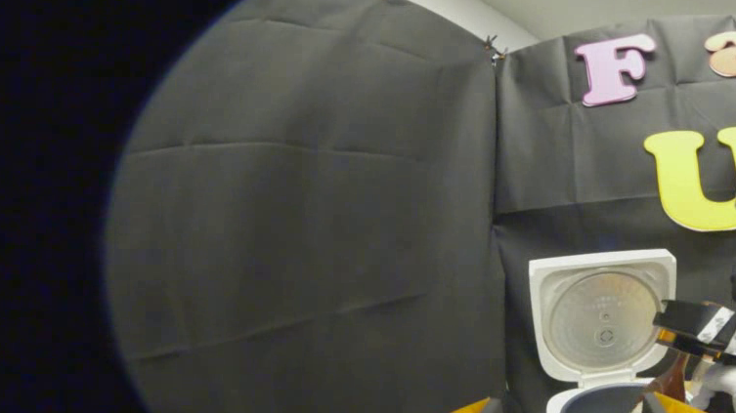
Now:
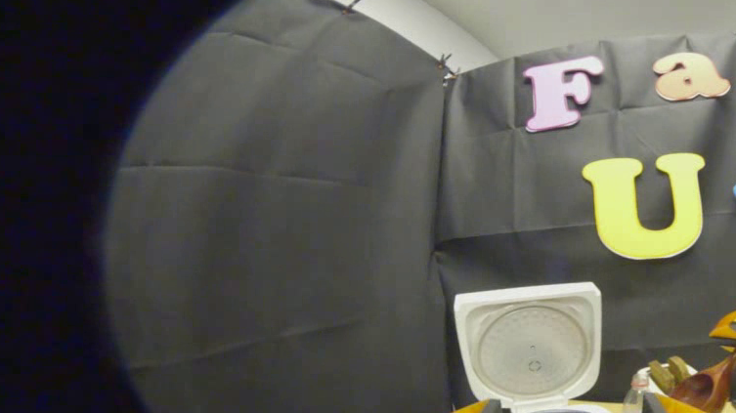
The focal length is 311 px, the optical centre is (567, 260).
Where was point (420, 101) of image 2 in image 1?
[471, 79]
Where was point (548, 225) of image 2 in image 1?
[611, 196]
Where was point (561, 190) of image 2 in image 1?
[622, 162]
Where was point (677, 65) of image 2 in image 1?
[728, 43]
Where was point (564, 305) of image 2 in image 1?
[640, 271]
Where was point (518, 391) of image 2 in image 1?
[587, 363]
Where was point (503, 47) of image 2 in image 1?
[544, 31]
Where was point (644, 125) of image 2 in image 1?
[702, 99]
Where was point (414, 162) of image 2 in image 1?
[471, 138]
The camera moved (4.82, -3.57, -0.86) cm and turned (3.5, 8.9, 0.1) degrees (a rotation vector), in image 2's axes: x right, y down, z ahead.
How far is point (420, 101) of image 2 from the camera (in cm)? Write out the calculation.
Match in image 1: (471, 79)
Lens distortion: too large to triangulate
Depth ≈ 92.3 cm
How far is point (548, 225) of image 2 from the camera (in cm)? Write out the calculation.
Match in image 1: (611, 196)
Lens distortion: too large to triangulate
Depth ≈ 94.3 cm
